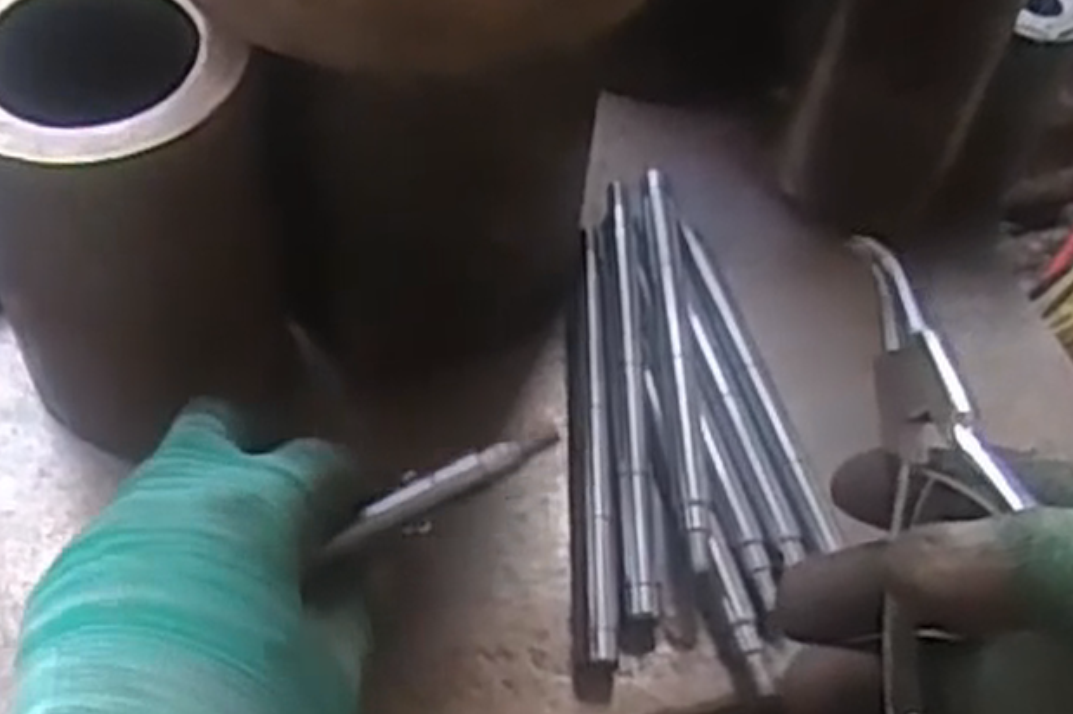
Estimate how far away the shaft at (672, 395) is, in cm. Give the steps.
Opposite edges: (650, 169), (699, 574)
Real size ≈ 13.8 cm
Size in the image = √((699 − 650)² + (574 − 169)²) = 408 px
Focal length ≈ 1380 px
Distance = focal length × real size / size in the image = 1380 × 13.8 / 408 = 46.7 cm
